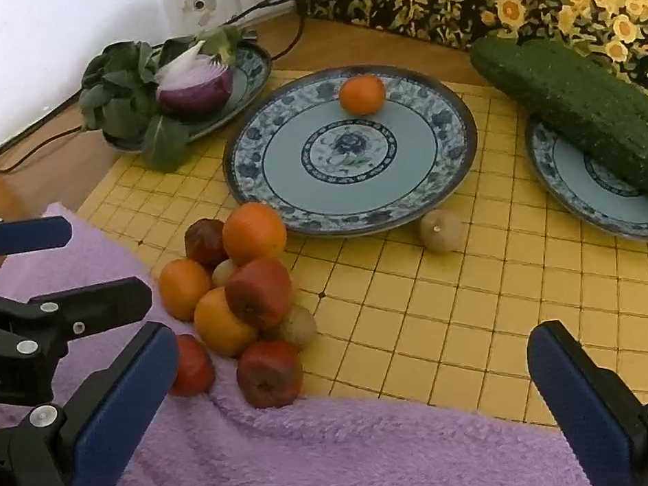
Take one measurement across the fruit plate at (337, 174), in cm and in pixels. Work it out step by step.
True size ≈ 17.5 cm
Edge pixels: (225, 156), (476, 146)
Size in the image = sqrt((476 - 225)^2 + (156 - 146)^2) = 251 px
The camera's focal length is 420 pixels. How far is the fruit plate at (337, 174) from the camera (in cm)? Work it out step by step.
Depth = focal length * true size / size in the image = 420 * 17.5 / 251 = 29.3 cm
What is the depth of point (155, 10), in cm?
43.6
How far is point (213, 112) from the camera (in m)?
0.332
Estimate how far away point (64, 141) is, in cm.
39.8
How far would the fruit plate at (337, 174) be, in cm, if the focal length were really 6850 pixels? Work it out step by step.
Depth = focal length * true size / size in the image = 6850 * 17.5 / 251 = 477.6 cm
